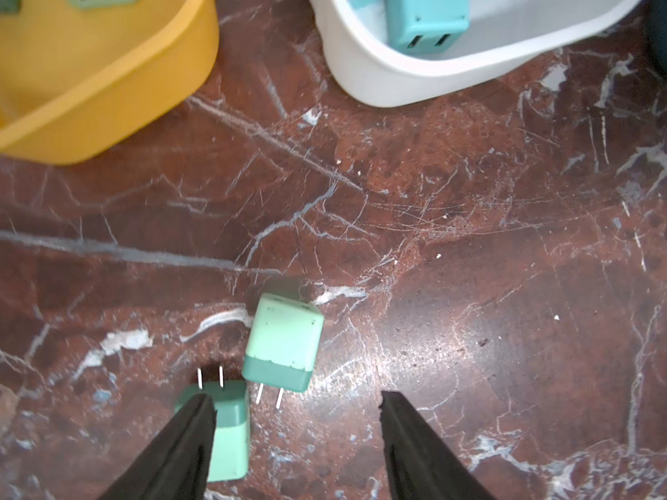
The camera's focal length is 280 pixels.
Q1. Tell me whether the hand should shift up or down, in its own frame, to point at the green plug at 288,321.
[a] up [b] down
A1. b

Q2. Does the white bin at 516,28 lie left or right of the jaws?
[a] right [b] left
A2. a

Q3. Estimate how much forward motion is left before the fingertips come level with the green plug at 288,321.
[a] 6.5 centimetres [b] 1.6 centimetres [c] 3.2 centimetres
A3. a

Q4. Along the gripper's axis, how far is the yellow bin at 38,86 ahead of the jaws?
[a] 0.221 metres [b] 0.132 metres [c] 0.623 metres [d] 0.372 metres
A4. b

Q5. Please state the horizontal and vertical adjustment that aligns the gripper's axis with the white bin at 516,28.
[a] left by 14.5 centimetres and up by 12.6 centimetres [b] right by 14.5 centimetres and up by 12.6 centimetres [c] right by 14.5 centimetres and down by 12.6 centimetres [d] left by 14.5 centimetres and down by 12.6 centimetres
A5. b

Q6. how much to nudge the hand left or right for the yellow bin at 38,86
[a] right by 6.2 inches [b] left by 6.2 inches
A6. b

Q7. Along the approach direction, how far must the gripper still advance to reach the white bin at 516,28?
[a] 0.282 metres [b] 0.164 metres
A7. b

